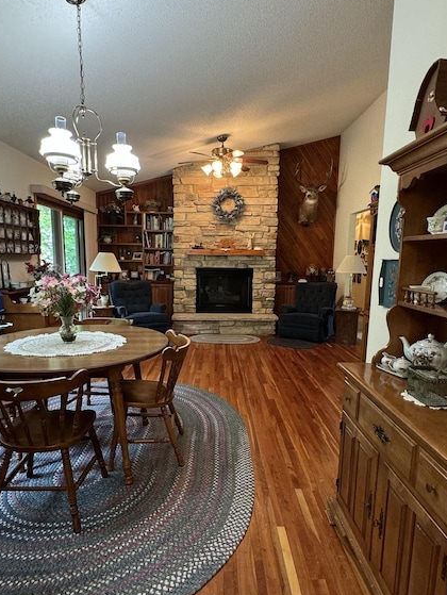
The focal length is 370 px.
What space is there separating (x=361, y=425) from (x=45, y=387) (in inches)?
56.2

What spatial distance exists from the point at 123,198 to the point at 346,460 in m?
2.60

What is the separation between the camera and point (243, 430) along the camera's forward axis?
282 cm

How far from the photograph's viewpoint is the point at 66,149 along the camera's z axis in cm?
209

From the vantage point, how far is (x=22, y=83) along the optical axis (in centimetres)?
299

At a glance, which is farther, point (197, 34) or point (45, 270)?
point (45, 270)

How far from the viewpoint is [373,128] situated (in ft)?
17.4

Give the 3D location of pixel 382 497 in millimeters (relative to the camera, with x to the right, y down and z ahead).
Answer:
(604, 764, 1349)

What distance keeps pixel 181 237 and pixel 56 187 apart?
14.5ft

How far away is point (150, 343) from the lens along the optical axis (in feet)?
8.37

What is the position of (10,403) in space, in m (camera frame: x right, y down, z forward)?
(-1.04, 0.53, 1.77)

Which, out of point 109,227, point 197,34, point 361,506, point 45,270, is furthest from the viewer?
point 109,227

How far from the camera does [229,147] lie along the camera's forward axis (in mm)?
6009

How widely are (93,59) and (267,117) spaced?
2616 millimetres

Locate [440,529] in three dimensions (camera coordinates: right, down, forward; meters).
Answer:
(0.61, 0.65, 0.99)

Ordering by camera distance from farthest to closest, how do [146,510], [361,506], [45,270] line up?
[45,270] > [146,510] > [361,506]

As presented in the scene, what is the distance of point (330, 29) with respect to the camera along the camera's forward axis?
9.99ft

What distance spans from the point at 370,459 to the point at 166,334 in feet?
5.72

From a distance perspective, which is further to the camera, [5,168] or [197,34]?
[5,168]

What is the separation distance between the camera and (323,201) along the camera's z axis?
6754mm

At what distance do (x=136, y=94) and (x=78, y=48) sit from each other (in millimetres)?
872

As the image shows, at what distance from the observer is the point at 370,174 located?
545 cm
